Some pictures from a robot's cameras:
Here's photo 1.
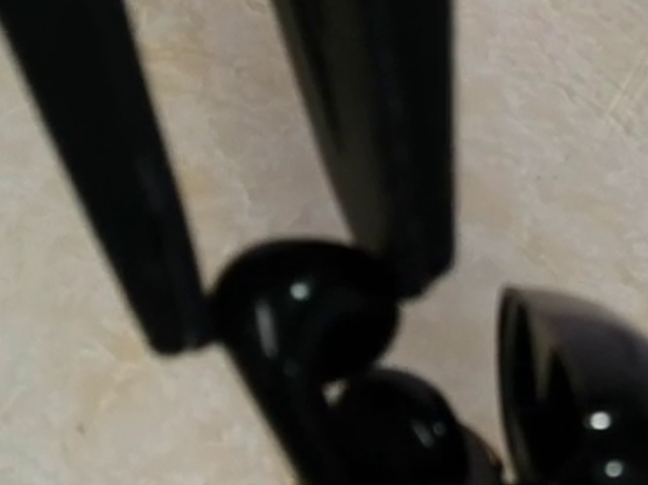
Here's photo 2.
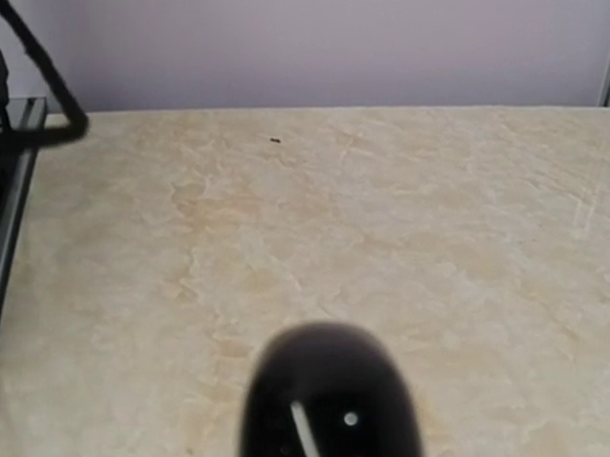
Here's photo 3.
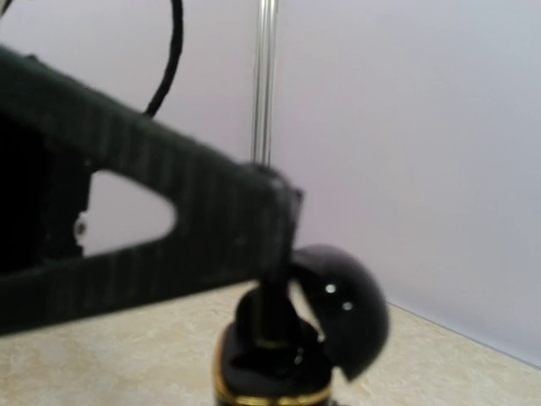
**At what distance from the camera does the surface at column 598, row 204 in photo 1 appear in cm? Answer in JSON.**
{"result_cm": 53.3}

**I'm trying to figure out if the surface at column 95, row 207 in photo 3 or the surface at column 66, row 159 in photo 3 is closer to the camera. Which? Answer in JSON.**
{"result": "surface at column 66, row 159 in photo 3"}

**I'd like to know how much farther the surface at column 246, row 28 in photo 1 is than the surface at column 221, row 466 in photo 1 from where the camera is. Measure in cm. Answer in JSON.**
{"result_cm": 21.8}

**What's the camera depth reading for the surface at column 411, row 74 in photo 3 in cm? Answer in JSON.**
{"result_cm": 66.9}

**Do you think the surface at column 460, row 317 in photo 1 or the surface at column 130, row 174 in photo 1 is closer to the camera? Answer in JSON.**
{"result": "surface at column 130, row 174 in photo 1"}

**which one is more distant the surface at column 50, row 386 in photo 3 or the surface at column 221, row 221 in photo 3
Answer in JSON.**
{"result": "surface at column 50, row 386 in photo 3"}

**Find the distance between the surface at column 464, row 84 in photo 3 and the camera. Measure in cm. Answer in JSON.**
{"result_cm": 60.3}

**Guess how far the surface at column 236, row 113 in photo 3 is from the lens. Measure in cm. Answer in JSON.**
{"result_cm": 91.3}

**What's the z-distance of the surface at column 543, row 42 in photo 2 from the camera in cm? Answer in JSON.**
{"result_cm": 84.6}

